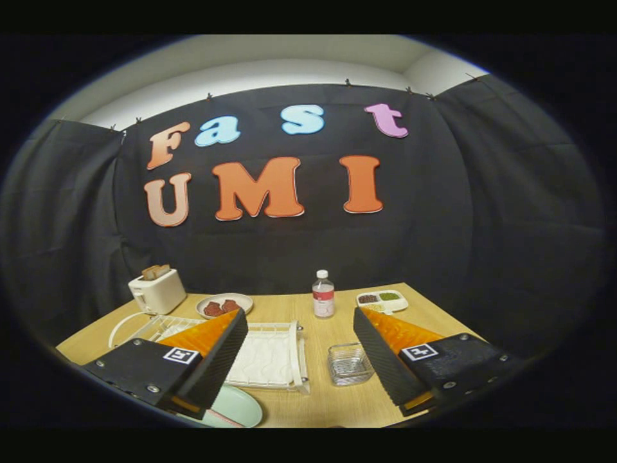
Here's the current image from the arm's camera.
d_depth(the divided tray @ (382, 300), the bottle @ (322, 294)) - 10.1 centimetres
the toaster @ (157, 290) observed depth - 56.3 centimetres
depth to the white dish rack @ (268, 357) - 39.4 centimetres
Distance (the bottle @ (322, 294), pixel (265, 137)) - 72.8 centimetres
depth reading for pixel (207, 258) - 83.8 centimetres
estimated depth of pixel (139, 224) - 83.9 centimetres
pixel (300, 184) z distance from camera - 80.1 centimetres
the divided tray @ (382, 300) to the white dish rack @ (268, 357) dist - 44.0 centimetres
